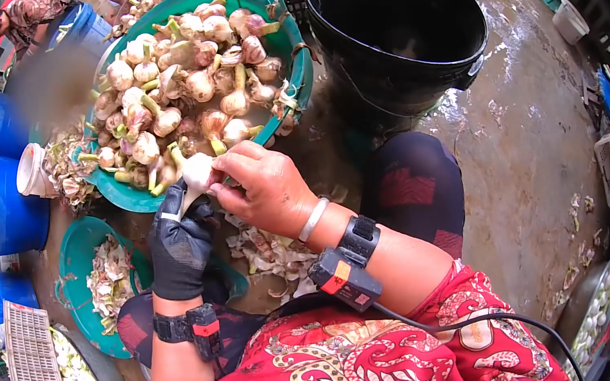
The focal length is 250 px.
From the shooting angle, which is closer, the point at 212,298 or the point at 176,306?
the point at 176,306

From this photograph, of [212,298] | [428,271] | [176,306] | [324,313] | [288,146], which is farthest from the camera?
[288,146]

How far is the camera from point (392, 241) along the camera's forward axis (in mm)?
245

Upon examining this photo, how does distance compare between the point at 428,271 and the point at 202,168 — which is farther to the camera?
the point at 202,168

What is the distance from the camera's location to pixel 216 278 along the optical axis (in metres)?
0.56

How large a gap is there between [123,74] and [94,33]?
0.88 meters

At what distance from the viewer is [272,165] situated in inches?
9.10

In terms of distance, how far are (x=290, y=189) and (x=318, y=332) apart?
0.508 ft

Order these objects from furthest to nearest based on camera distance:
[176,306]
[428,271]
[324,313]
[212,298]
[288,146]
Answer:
[288,146]
[212,298]
[324,313]
[176,306]
[428,271]

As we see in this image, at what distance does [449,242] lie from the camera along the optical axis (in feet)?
0.88

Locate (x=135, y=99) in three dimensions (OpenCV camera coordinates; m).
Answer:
(-0.314, -0.180, 0.372)

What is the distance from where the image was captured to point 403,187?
10.78 inches

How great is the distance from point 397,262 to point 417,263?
2.1 centimetres

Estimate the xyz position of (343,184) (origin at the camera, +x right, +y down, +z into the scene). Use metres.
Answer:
(0.109, -0.018, 0.706)

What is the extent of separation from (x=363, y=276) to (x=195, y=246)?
0.20 meters

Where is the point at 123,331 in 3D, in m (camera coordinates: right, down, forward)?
(-0.301, 0.241, 0.290)

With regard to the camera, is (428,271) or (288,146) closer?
(428,271)

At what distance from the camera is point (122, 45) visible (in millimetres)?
438

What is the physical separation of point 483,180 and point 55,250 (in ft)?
6.73

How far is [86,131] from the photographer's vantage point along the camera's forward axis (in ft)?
1.41

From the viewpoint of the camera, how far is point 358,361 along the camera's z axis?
0.554 ft

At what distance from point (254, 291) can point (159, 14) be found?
0.84 meters

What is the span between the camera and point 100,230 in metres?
0.72
